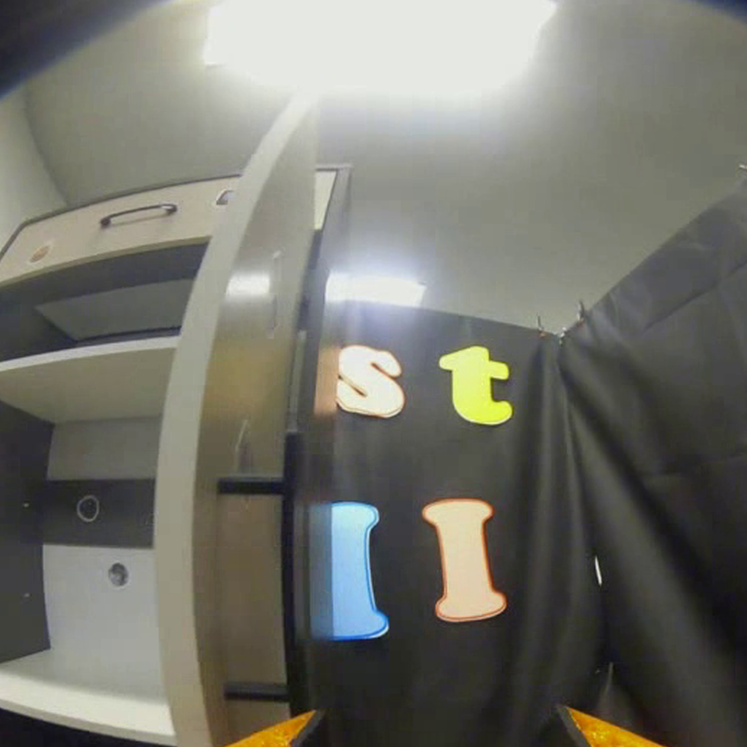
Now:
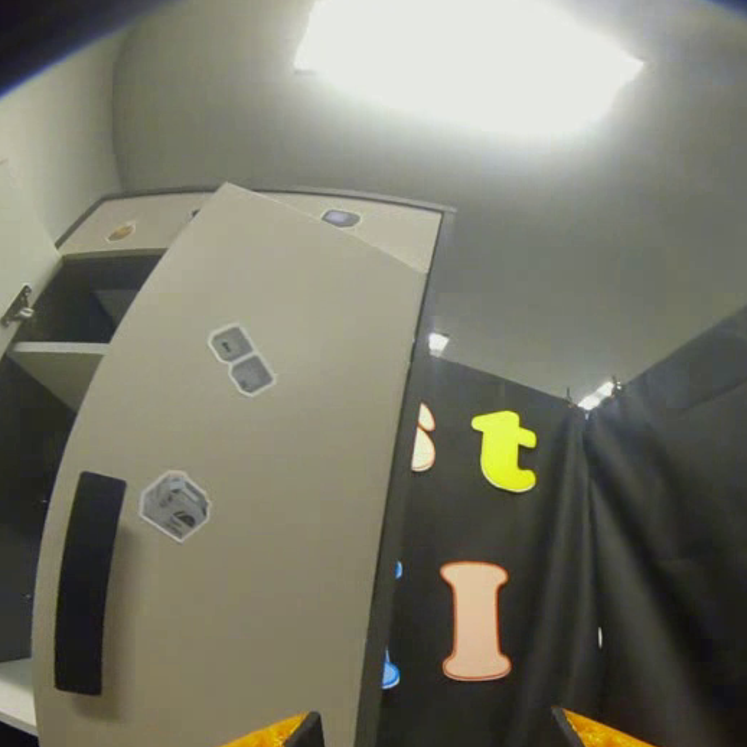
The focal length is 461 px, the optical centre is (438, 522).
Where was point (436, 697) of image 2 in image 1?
[431, 641]
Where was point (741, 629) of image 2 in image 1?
[733, 546]
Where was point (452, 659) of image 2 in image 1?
[443, 601]
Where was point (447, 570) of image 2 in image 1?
[429, 510]
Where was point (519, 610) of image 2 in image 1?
[509, 544]
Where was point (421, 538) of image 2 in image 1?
[400, 480]
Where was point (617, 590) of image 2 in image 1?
[607, 515]
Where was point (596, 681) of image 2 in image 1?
[596, 612]
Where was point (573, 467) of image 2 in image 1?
[551, 394]
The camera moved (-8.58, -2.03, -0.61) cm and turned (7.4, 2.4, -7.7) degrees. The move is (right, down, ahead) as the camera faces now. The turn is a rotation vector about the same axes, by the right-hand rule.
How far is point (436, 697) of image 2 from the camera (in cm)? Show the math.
In image 1: (431, 641)
Lens distortion: too large to triangulate
Depth ≈ 93.4 cm
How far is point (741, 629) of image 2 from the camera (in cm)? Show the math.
In image 1: (733, 546)
Lens distortion: too large to triangulate
Depth ≈ 65.5 cm
